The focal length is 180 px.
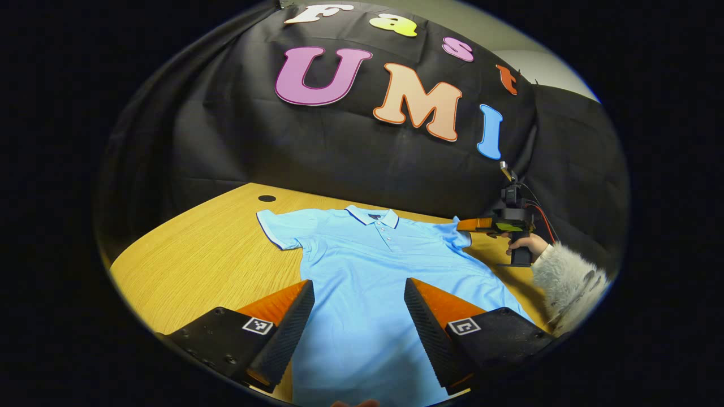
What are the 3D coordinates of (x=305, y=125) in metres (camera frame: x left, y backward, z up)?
(0.186, -0.512, 0.303)

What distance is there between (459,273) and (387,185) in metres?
0.412

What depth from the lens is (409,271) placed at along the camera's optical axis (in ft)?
0.966

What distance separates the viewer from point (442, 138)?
1.836 feet

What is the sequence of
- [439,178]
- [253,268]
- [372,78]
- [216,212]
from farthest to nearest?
1. [439,178]
2. [372,78]
3. [216,212]
4. [253,268]

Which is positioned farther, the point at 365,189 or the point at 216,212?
the point at 365,189

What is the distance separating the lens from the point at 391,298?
0.726 feet

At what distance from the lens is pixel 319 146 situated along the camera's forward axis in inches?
21.44

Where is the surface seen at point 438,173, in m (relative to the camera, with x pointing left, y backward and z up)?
(-0.278, -0.612, 0.144)

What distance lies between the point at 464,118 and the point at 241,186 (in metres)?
0.860

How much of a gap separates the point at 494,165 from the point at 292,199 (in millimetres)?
807

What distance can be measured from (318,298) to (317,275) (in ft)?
0.160

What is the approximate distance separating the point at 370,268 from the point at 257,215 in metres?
0.275

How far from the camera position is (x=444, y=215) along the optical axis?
2.272 ft

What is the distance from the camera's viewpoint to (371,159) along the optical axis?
0.576 metres

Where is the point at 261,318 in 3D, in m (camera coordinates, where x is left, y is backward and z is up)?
(0.058, -0.073, -0.072)

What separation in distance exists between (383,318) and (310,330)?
0.089 m

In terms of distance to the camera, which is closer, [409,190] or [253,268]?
[253,268]

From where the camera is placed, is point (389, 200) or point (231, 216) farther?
point (389, 200)

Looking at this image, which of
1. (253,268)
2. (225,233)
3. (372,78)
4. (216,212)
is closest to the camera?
(253,268)

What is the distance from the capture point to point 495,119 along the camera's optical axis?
21.02 inches

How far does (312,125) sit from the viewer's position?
0.515 metres

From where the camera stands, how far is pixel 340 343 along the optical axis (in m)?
0.137
